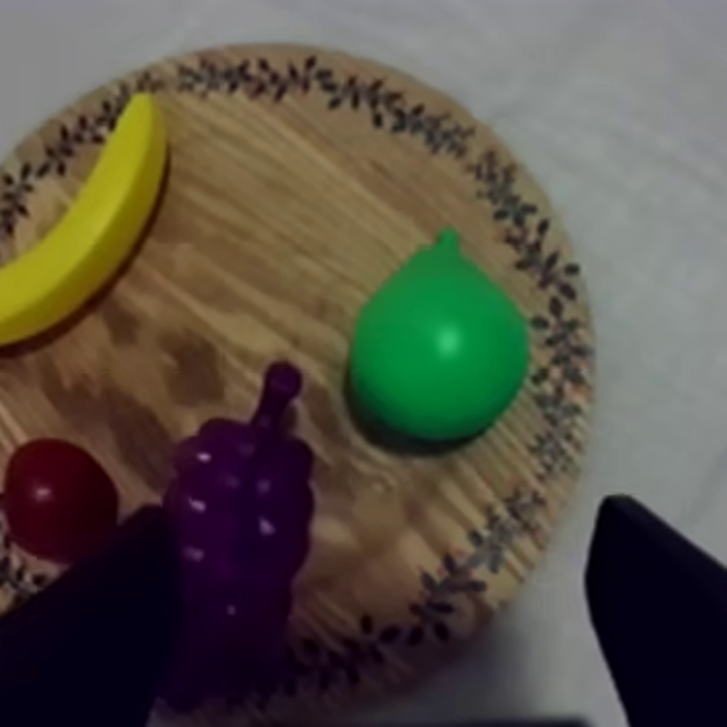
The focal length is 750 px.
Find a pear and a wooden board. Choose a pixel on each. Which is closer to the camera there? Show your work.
Pear: at (437, 347), depth ~ 27.1 cm
Wooden board: at (329, 157), depth ~ 35.8 cm
Compare the depths: 27.1 < 35.8
Closer: pear
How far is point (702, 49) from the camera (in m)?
0.380
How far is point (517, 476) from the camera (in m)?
0.311
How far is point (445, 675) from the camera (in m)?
0.297
